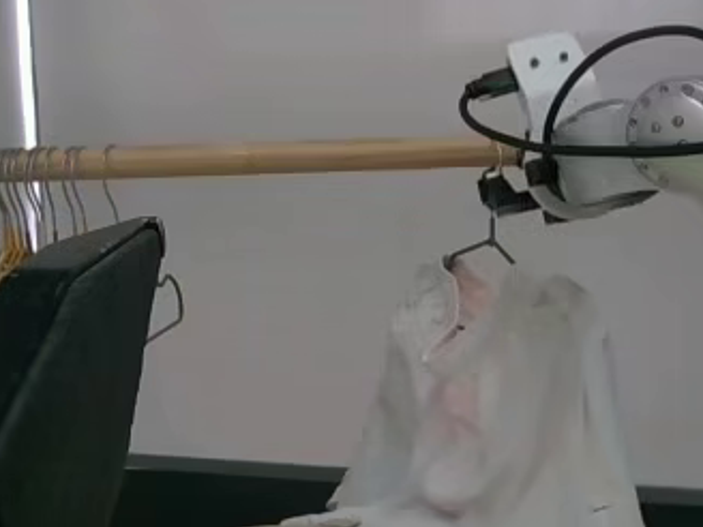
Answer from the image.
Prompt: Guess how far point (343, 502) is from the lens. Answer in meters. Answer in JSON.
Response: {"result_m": 0.755}

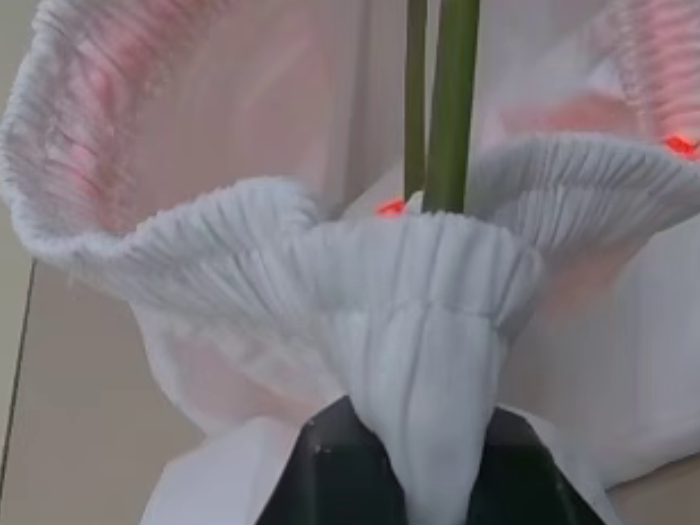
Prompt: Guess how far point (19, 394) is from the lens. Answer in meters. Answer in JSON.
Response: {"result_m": 0.344}

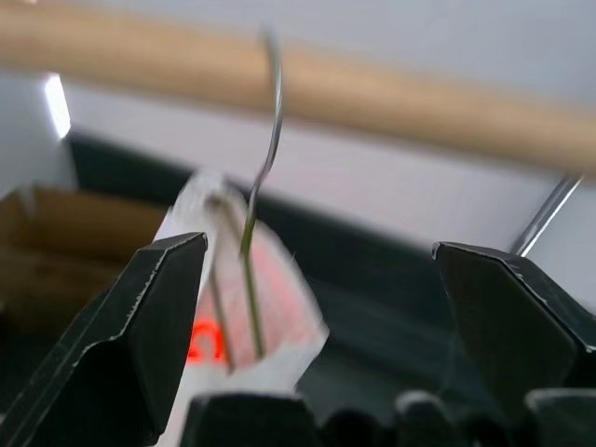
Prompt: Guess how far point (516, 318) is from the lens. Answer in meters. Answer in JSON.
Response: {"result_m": 0.071}

